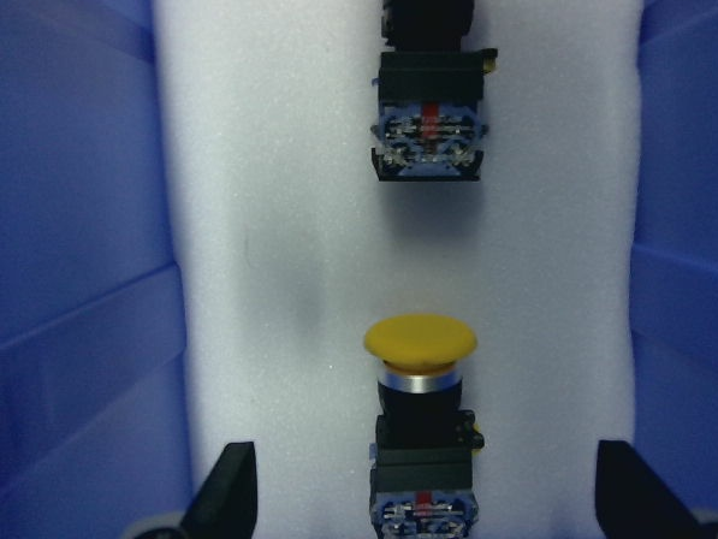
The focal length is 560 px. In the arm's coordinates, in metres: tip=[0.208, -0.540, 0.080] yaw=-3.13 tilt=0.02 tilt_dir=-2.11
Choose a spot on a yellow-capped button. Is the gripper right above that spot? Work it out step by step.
Yellow-capped button: at (421, 343)
Spot straight below the gripper: (424, 416)
Error right in the image ≈ 0.000 m
Error up in the image ≈ 0.023 m
Image right, in the arm's axes = (cos(yaw), sin(yaw)) = (cos(-3.13), sin(-3.13)) = (-1.000, -0.012)
Image up, in the arm's axes = (-sin(yaw), cos(yaw)) = (0.012, -1.000)
Move = error right × image right + error up × image up = 0.000 × (-1.000, -0.012) + 0.023 × (0.012, -1.000) = (0.000, -0.023) m
Target = tip + move = (0.208, -0.540) + (0.000, -0.023) = (0.208, -0.563) m
Length of the move = √(0.000² + (-0.023)²) = 0.023 m
Lined up (within 0.02 m)? 0.023 ≥ 0.02, so no
